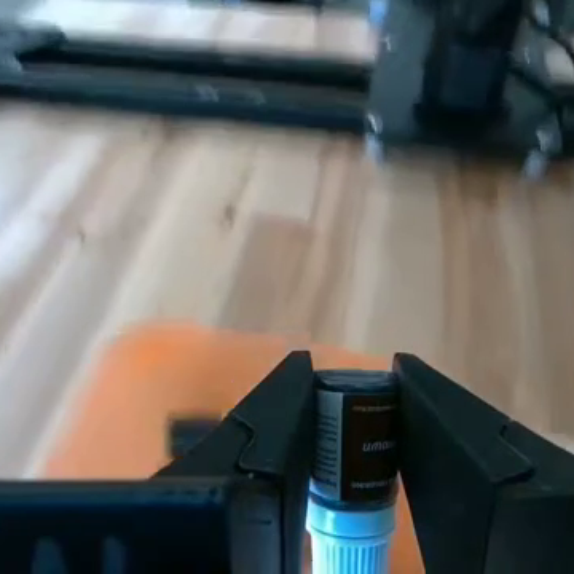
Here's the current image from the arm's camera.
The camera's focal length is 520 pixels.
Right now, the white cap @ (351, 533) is 3.0 cm from the gripper tips.
